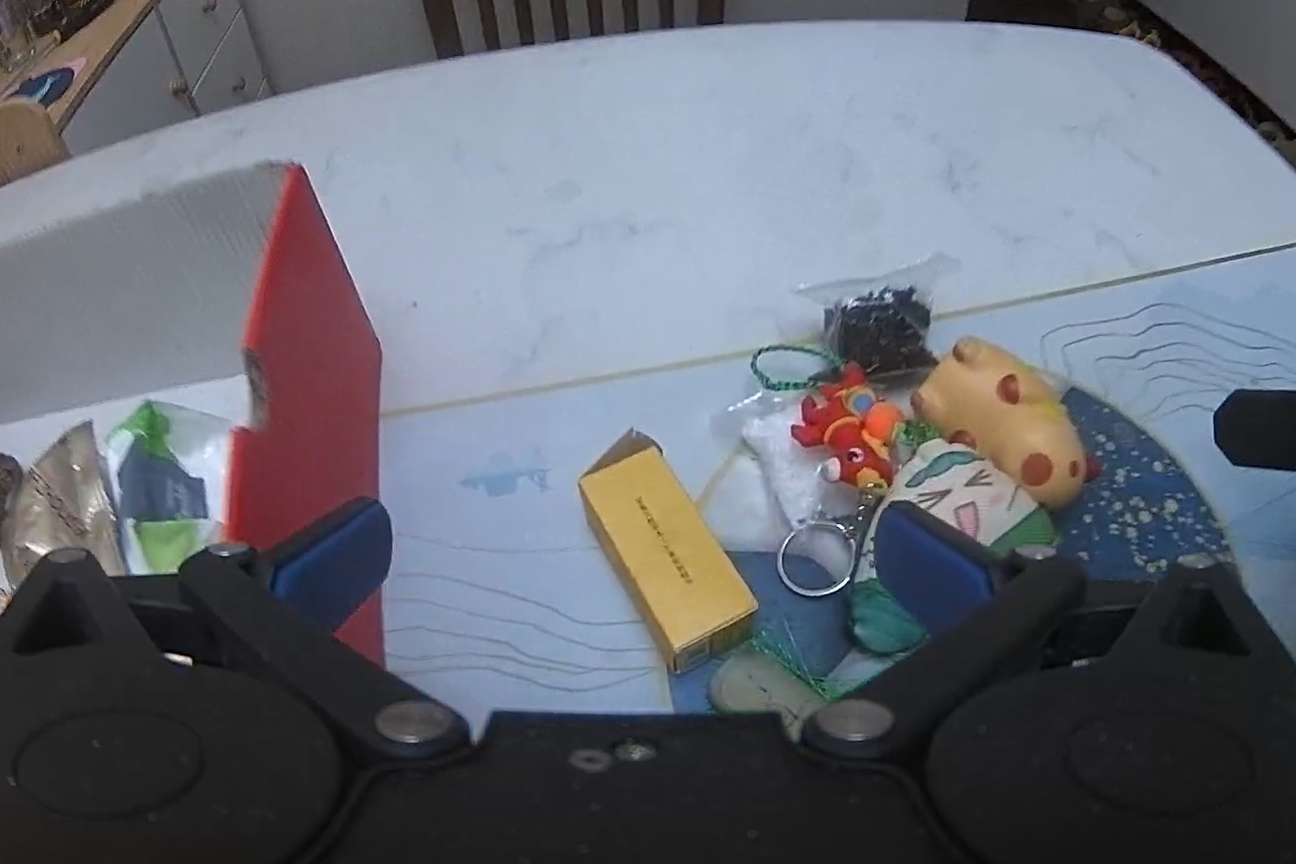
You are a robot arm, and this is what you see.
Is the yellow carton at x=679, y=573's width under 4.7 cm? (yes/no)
yes
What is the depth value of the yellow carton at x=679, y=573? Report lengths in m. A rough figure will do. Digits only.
0.22
